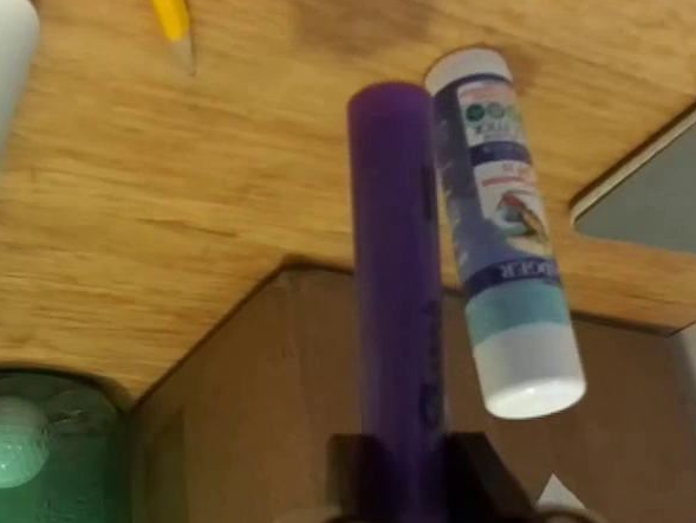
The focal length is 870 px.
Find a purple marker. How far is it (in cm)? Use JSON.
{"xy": [397, 271], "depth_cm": 16.7}
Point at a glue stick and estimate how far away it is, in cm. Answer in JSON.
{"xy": [524, 346], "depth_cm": 19.4}
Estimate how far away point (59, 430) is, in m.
0.383
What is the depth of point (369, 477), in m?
0.148
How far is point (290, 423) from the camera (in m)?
0.295
